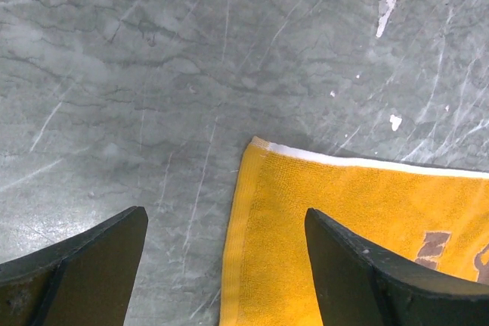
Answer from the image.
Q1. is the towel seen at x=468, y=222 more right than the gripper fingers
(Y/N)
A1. Y

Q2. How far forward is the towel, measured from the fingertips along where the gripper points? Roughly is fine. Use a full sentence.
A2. To be level with the towel, the gripper must still advance 8 centimeters.

